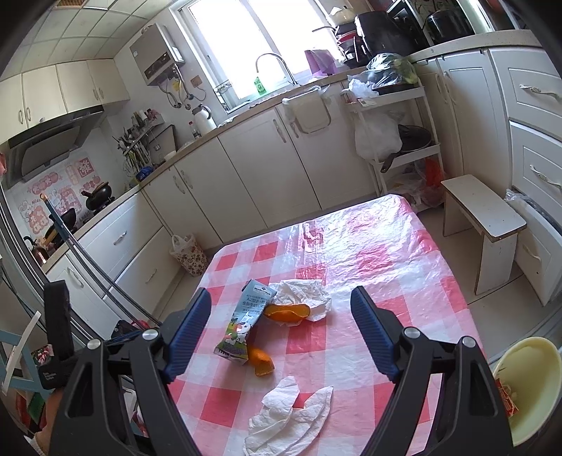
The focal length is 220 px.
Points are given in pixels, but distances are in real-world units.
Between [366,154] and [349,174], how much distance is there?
0.241 m

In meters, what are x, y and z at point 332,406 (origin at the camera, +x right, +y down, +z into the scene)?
(0.054, 0.181, 0.170)

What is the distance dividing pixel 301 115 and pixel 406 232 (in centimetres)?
78.8

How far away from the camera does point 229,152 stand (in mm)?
1162

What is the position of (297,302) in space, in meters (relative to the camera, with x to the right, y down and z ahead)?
(0.026, 0.104, 0.322)

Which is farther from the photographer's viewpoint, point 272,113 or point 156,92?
point 156,92

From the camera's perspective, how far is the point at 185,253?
138.9 cm

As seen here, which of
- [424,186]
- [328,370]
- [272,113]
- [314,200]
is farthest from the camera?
[314,200]

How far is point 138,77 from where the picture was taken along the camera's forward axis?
50.76 inches

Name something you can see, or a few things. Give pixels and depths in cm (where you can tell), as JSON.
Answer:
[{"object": "pale yellow bin", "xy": [527, 386]}, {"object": "crumpled white tissue", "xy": [292, 417], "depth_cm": 17.0}, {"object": "kitchen cabinets", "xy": [246, 182], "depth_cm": 126.1}]

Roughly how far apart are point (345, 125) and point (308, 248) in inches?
33.11

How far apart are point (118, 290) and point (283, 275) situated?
0.691 metres

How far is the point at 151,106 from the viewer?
1.447 m

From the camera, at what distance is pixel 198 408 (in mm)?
215

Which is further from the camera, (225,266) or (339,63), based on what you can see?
(339,63)

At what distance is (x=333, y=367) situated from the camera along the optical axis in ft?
0.696

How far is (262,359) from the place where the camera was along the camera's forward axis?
23.8cm

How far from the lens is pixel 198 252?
4.789ft
